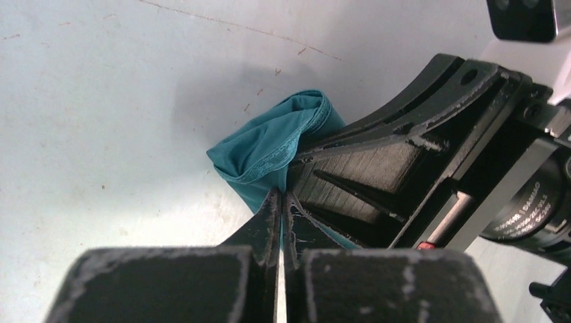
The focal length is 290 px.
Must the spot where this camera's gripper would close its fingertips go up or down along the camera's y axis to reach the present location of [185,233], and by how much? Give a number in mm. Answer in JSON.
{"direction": "down", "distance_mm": 21}

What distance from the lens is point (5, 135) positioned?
0.115m

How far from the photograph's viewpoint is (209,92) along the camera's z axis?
0.148 metres

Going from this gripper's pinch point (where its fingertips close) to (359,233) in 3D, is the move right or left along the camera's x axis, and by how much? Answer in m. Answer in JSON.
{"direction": "right", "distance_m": 0.039}

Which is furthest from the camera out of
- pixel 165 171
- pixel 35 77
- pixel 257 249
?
pixel 165 171

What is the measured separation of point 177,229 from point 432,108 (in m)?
0.141

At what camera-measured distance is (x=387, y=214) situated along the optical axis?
0.148 metres

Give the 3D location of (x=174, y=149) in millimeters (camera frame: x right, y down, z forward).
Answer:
(-57, -7, 146)

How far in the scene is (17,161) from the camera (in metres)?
0.118

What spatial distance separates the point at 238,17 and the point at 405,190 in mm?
121

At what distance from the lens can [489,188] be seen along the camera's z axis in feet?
0.398

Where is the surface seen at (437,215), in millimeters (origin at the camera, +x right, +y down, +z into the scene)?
(67, 24, 128)

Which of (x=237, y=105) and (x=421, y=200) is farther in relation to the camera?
(x=237, y=105)

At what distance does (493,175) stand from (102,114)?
17.2 cm

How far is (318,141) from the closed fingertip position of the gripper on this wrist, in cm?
3.4

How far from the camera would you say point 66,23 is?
11.6cm

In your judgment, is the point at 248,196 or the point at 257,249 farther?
the point at 248,196

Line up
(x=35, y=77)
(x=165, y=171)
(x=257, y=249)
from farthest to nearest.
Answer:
(x=165, y=171)
(x=35, y=77)
(x=257, y=249)

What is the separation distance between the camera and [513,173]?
4.59 inches

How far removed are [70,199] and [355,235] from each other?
136 mm

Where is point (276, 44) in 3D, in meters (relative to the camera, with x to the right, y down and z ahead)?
(-0.006, -0.065, 0.158)

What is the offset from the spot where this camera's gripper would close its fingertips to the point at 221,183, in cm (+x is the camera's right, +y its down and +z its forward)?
(-3.5, -0.6, 1.2)

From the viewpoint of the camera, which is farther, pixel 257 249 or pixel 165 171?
pixel 165 171

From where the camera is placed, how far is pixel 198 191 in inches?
6.17

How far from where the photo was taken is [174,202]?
0.499 feet

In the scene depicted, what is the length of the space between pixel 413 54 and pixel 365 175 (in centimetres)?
11.5

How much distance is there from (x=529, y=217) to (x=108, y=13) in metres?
0.211
